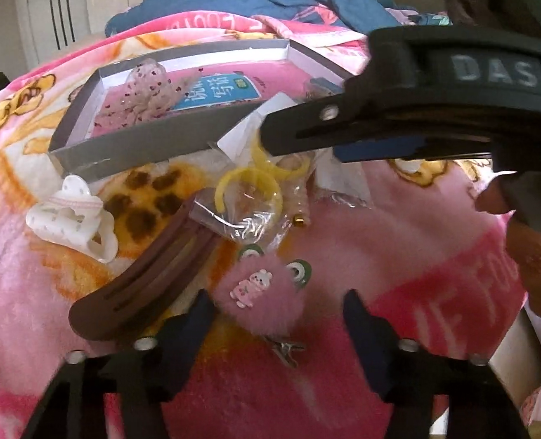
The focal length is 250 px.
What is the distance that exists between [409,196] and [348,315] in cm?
12.4

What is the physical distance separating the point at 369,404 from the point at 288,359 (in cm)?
5.1

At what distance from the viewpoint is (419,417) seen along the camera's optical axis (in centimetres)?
4.1

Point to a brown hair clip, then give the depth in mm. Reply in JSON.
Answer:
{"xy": [144, 284], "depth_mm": 113}

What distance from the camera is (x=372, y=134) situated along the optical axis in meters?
0.07

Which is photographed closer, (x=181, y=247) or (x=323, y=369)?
(x=323, y=369)

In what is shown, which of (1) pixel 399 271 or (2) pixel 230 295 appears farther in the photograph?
(1) pixel 399 271

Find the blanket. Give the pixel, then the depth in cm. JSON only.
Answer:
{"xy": [400, 238], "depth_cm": 15.1}

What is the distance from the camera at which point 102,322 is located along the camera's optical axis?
0.09 metres

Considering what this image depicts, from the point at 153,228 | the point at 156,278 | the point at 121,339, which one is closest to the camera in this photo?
the point at 121,339

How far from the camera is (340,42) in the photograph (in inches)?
17.84

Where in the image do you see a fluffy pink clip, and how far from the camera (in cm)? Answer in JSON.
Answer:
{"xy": [268, 296], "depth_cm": 9.8}

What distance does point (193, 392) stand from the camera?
0.300ft

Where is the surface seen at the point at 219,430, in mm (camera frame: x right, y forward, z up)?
(-23, 82, -93)

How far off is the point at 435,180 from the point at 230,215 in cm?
18.5

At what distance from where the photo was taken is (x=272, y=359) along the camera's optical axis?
0.346 feet

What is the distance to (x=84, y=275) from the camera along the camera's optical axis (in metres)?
0.12

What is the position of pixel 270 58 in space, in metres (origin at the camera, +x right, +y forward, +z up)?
(-0.001, 0.351, 0.261)

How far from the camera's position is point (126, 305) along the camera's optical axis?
0.10 metres

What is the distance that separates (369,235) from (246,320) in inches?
3.76
